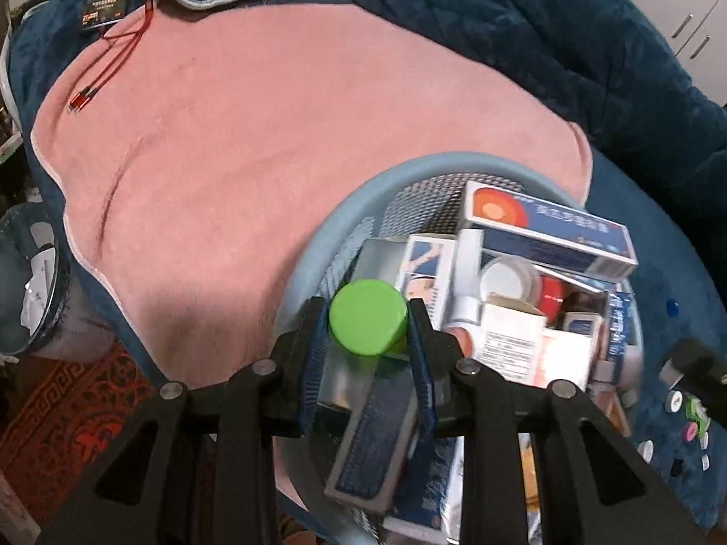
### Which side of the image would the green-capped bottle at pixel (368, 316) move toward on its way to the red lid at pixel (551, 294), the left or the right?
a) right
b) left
a

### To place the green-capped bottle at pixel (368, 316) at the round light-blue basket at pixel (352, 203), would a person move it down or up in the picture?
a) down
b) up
b

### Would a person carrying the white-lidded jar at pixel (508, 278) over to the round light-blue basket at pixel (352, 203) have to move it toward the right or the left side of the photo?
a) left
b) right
a

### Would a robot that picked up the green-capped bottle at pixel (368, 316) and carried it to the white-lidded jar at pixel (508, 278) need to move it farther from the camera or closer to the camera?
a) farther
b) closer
a

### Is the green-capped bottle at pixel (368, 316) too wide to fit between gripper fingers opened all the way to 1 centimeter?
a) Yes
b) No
a

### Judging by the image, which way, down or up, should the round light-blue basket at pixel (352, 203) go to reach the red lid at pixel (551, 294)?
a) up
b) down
b

